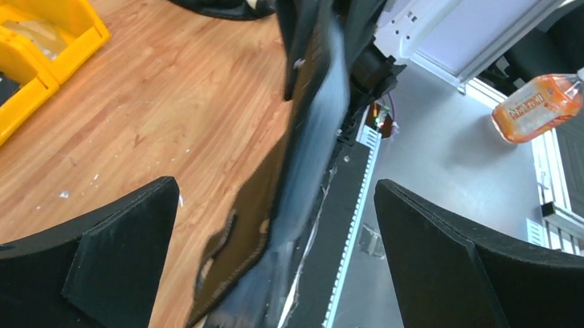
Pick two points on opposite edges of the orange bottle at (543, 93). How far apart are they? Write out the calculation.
Real span ≈ 10.7 cm
Endpoints: (535, 77), (560, 124)
Apparent span = √((560 - 535)² + (124 - 77)²) = 53 px
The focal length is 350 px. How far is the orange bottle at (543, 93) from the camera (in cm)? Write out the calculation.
Depth = focal length · real span / apparent span = 350 · 10.7 / 53 = 70.7 cm
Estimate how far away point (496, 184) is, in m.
0.706
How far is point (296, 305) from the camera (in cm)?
44.1
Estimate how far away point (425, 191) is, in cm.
62.8
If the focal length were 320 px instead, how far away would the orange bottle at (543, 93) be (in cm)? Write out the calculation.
Depth = focal length · real span / apparent span = 320 · 10.7 / 53 = 64.6 cm
